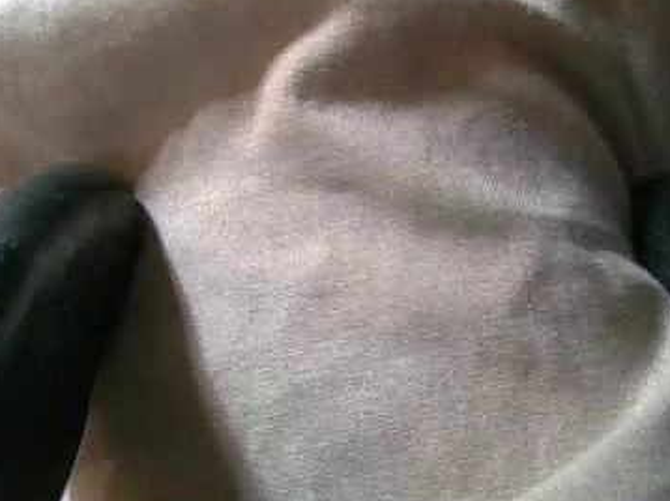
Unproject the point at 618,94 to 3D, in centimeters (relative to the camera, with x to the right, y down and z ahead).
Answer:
(3.6, -2.0, 9.2)

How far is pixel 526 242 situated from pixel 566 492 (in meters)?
0.026

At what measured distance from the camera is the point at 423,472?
78mm

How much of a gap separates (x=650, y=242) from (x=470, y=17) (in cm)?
3.6

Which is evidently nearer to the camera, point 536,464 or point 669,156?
point 536,464

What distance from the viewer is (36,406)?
74 millimetres

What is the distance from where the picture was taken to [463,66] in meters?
0.086

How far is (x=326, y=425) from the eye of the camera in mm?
81

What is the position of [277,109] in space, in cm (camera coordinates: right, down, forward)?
(-0.7, -1.7, 8.9)

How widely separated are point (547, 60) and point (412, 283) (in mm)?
32

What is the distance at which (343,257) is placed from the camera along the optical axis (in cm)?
8.5

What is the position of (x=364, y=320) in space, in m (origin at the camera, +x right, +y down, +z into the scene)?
(0.003, 0.008, 0.083)

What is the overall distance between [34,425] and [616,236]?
0.065m

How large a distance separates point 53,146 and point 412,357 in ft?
0.185

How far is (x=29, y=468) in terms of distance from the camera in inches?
2.88

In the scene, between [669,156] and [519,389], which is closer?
[519,389]

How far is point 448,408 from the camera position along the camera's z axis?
0.079 meters

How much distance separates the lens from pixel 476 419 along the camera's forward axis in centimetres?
7.8

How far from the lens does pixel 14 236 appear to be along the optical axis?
74 mm
